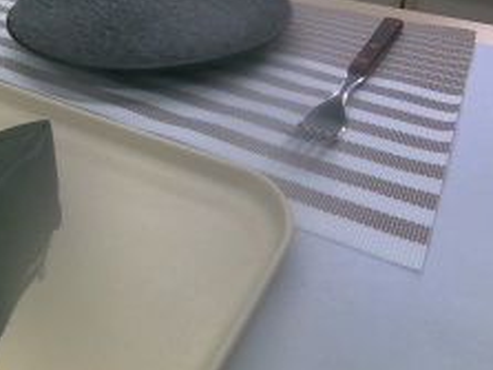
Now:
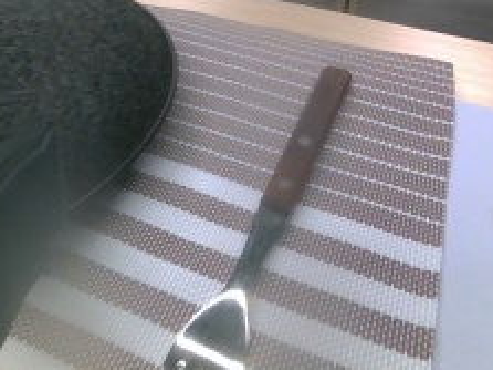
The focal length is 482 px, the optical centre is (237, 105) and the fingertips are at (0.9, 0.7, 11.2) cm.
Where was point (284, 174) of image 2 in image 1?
[362, 55]
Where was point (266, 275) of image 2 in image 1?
[353, 99]
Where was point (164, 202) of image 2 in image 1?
[287, 70]
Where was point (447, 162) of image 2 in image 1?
[467, 65]
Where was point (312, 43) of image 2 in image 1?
[374, 15]
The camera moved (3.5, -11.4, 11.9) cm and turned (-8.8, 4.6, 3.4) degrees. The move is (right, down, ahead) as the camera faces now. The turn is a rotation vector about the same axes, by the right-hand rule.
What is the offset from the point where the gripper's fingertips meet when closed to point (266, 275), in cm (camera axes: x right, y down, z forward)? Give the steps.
In image 1: (353, 99)
Lens distortion: small
Corrected for the turn = (353, 99) rotated by (8.8, -4.6, -3.4) degrees = (311, 19)
Disparity in y = 19 − 275 = -256 px
Pixels from centre = 19 − 105 = -86 px
Depth = (focal length × move down − pixels from centre × move ahead) / disparity = (482 × (-11.4) − (-86) × 11.9) / (-256) = (-5494.8 − (-1023.4)) / (-256) = -4471.4 / (-256) = 17.5 cm
Right of the camera = (x − centre x) × depth / focal length = (266 − 237) × 17.5 / 482 = 1.1 cm
Down from the camera = (y − centre y) × depth / focal length = (275 − 105) × 17.5 / 482 = 6.2 cm
From the fingertips = (right, down, depth) − fingertips = (1.1, 6.2, 17.5) − (0.9, 0.7, 11.2) = (0.2, 5.5, 6.3) cm
Between the fingers? no
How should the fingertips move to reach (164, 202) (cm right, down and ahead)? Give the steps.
In image 1: (287, 70)
Lens distortion: small
Corrected for the turn = (287, 70) rotated by (8.8, -4.6, -3.4) degrees = (244, -7)
Disparity in y = -7 − 202 = -209 px
Pixels from centre = -7 − 105 = -112 px
Depth = (focal length × move down − pixels from centre × move ahead) / disparity = (482 × (-11.4) − (-112) × 11.9) / (-209) = (-5494.8 − (-1332.8)) / (-209) = -4162 / (-209) = 19.9 cm
Right of the camera = (x − centre x) × depth / focal length = (164 − 237) × 19.9 / 482 = -3.0 cm
Down from the camera = (y − centre y) × depth / focal length = (202 − 105) × 19.9 / 482 = 4.0 cm
From the fingertips = (right, down, depth) − fingertips = (-3.0, 4.0, 19.9) − (0.9, 0.7, 11.2) = (-3.9, 3.3, 8.7) cm
Between the fingers? no
